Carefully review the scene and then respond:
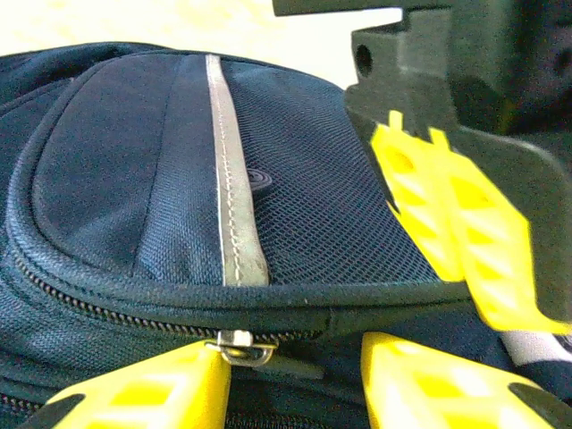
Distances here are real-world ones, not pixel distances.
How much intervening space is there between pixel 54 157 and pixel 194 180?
48mm

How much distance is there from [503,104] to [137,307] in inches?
3.19

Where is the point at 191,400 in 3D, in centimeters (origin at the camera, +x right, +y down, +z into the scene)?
(-1.8, 3.4, 6.3)

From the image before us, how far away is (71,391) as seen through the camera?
0.214ft

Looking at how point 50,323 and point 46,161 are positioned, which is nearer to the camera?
point 50,323

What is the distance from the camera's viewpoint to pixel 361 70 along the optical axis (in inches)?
2.71

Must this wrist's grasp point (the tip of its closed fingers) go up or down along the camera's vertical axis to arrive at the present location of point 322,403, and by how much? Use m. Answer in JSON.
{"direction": "down", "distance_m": 0.020}

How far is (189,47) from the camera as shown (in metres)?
0.350

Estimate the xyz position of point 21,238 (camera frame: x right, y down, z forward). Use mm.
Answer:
(-69, 6, 89)

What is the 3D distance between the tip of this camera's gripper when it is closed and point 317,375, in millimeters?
12

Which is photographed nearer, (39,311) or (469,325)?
(39,311)

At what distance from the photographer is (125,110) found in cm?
15.6

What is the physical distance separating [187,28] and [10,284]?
0.349 metres

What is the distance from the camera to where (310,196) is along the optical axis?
13.2 cm

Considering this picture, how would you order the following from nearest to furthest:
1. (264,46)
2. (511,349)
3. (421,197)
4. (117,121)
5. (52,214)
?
(421,197)
(52,214)
(511,349)
(117,121)
(264,46)

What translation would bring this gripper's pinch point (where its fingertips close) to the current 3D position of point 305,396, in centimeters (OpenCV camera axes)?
(0.3, 1.8, 1.0)

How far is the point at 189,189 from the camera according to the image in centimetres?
11.6

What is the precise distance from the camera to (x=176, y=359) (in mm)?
77

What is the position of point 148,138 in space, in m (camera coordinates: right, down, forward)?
(-0.058, -0.031, 0.143)

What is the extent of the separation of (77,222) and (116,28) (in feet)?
1.001

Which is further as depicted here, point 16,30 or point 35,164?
point 16,30

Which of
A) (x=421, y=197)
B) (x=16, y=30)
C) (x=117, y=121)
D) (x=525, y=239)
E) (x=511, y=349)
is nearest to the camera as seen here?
(x=525, y=239)

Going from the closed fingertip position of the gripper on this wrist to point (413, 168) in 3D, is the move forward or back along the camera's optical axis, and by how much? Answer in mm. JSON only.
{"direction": "back", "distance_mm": 23}

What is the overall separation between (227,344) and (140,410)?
25 millimetres

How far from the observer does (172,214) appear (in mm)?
106

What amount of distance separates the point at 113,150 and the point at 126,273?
0.213 ft

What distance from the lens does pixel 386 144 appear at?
7.2 cm
